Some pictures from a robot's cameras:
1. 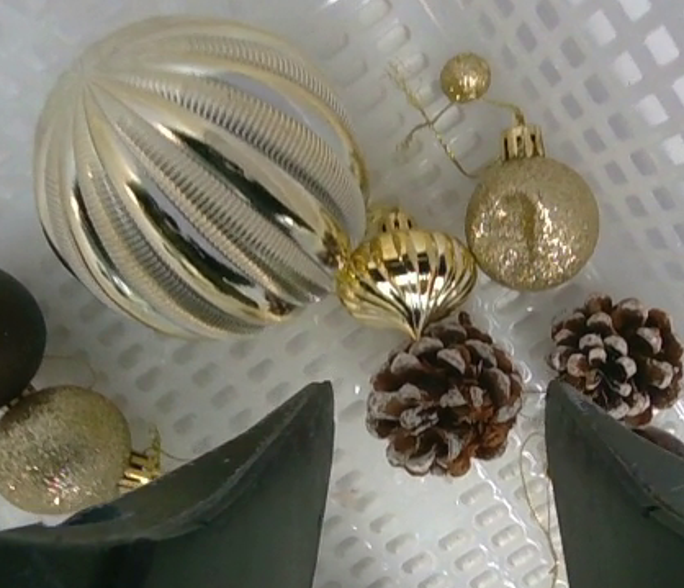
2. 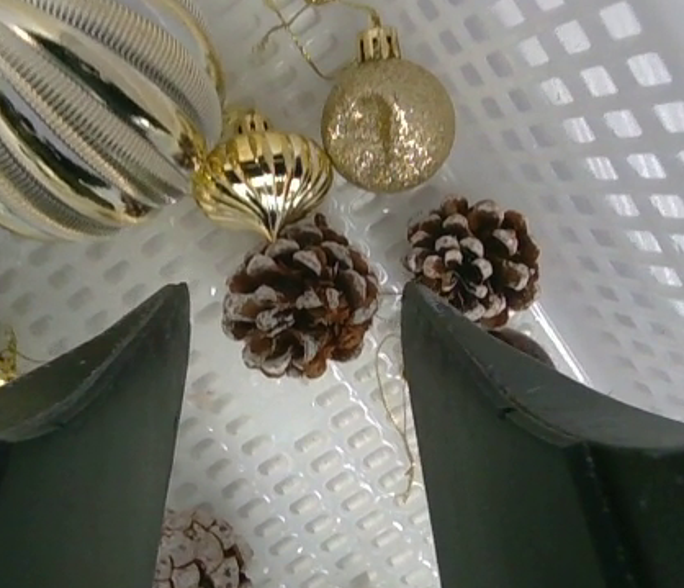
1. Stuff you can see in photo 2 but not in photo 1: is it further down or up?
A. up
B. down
B
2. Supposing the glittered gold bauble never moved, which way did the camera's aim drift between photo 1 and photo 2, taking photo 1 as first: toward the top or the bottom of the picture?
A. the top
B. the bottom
B
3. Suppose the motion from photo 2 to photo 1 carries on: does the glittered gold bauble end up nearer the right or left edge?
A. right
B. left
A
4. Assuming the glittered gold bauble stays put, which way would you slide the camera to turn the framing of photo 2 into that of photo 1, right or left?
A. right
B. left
B
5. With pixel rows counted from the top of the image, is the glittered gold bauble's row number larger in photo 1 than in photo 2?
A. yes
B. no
A
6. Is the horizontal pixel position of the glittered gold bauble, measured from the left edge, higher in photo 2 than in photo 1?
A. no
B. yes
A
